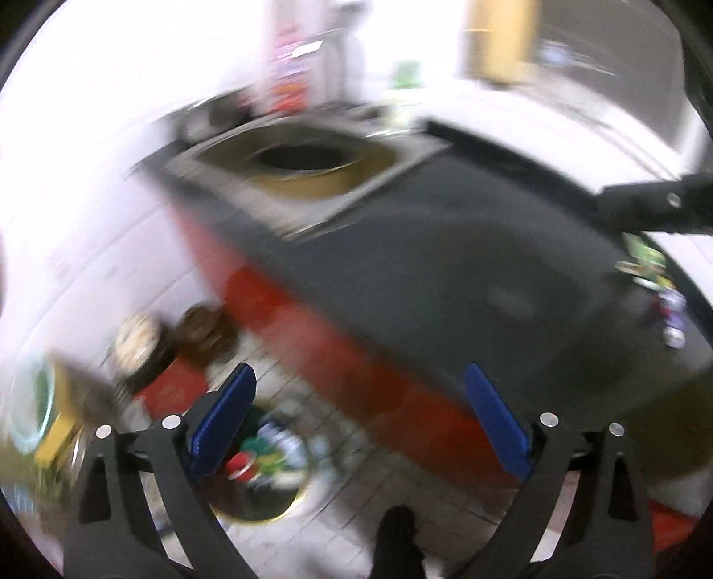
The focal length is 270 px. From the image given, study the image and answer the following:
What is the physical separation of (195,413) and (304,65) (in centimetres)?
81.0

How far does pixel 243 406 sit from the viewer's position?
0.095 meters

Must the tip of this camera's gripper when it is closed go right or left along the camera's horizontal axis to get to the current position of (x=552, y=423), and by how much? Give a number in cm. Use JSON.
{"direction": "right", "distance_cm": 6.1}

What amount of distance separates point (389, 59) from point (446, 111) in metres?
0.191

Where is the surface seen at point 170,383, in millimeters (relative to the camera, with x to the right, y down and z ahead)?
(-611, 310, 709)

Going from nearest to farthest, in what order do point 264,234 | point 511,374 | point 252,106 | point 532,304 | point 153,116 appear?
1. point 511,374
2. point 532,304
3. point 264,234
4. point 153,116
5. point 252,106

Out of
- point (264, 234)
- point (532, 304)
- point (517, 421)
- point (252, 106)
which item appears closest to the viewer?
point (517, 421)

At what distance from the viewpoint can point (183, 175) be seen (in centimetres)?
42.1

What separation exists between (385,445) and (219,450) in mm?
871

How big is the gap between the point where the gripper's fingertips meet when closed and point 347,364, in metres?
0.328

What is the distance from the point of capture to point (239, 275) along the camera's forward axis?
529 millimetres

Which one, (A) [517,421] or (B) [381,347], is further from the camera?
(B) [381,347]

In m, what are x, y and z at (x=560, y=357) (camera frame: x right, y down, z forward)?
(0.203, 0.069, 0.212)

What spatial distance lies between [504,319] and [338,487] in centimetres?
79.1

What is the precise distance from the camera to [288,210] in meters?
0.326

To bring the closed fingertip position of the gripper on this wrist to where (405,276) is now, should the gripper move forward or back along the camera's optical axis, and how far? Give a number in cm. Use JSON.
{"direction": "forward", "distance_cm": 14.1}

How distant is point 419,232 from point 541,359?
199mm

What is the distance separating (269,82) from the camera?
23.49 inches

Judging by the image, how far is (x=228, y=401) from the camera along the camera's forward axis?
0.274 feet

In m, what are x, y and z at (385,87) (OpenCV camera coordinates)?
(0.069, -0.494, 0.536)

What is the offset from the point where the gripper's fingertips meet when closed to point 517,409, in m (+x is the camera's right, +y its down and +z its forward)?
(0.053, 0.005, -0.057)

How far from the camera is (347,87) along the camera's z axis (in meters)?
0.592

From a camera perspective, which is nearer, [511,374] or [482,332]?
[511,374]

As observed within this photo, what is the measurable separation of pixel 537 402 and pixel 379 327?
0.161 m

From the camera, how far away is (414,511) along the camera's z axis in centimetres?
64.8

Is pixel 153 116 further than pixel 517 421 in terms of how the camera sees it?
Yes

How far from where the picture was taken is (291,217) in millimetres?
320
